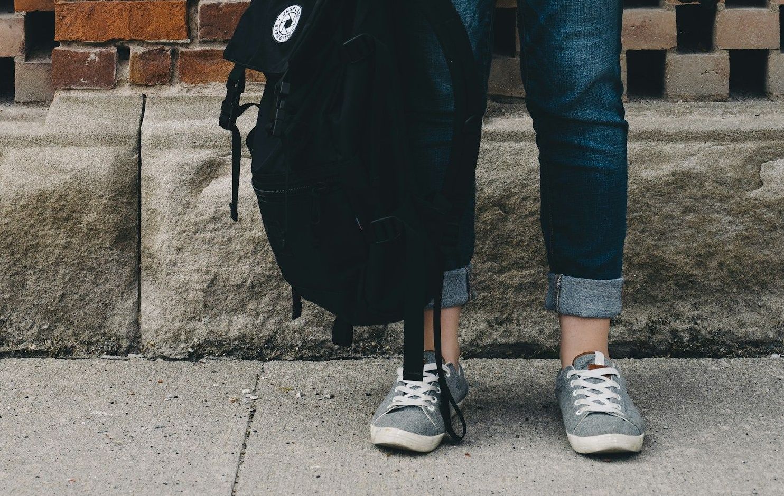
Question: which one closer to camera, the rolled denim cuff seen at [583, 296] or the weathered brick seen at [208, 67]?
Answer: the rolled denim cuff

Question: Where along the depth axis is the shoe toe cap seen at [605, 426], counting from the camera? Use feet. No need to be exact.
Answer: 5 feet

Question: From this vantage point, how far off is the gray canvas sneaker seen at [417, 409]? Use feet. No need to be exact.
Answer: 6 feet

